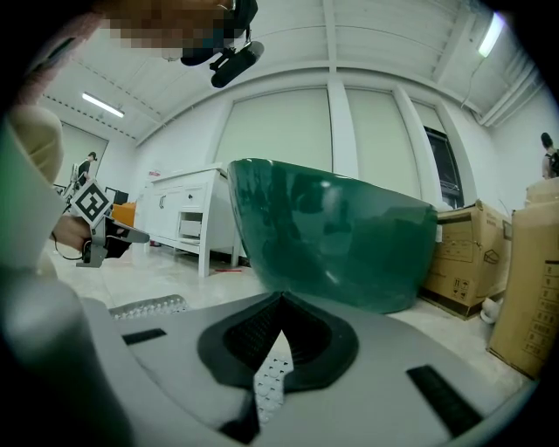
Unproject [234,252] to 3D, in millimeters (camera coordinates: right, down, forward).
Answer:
(-445, 259, 1216)

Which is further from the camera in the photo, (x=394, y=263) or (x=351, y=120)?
(x=351, y=120)

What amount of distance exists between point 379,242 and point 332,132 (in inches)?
59.14

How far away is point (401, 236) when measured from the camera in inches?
16.23

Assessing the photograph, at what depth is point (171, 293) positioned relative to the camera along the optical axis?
0.484 m

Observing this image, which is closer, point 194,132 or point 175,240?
point 175,240

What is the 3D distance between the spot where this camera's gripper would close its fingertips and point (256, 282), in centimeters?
83.0

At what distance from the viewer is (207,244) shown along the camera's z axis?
83.1 centimetres

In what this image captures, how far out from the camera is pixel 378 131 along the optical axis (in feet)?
3.941

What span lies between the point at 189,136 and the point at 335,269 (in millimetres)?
2881

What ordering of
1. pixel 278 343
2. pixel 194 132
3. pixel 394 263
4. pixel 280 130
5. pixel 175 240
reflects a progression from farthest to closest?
pixel 194 132
pixel 280 130
pixel 175 240
pixel 394 263
pixel 278 343

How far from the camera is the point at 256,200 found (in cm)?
48.7

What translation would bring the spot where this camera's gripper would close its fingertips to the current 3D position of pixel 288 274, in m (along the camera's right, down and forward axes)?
(0.038, 0.140, 0.397)

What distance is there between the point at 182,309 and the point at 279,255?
1.480ft

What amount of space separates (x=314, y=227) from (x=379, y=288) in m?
0.375

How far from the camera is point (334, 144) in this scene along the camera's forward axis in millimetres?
1285

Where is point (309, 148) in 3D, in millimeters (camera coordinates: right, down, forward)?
(334, -896, 1389)

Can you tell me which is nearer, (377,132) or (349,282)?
(349,282)

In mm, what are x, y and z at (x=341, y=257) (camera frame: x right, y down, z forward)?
(221, 117, 447)

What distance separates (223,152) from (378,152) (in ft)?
6.672

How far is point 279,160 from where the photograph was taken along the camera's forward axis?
145.1 cm

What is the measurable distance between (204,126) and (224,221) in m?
1.966

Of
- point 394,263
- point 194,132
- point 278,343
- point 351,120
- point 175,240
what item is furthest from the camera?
point 194,132

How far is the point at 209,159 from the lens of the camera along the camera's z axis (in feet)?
5.120

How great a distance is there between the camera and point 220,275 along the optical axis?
889 mm

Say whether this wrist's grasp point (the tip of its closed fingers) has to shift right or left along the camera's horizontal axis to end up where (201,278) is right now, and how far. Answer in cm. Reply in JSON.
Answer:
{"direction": "left", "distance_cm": 52.3}

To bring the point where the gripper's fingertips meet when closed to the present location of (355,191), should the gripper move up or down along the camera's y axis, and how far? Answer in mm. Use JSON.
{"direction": "up", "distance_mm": 176}
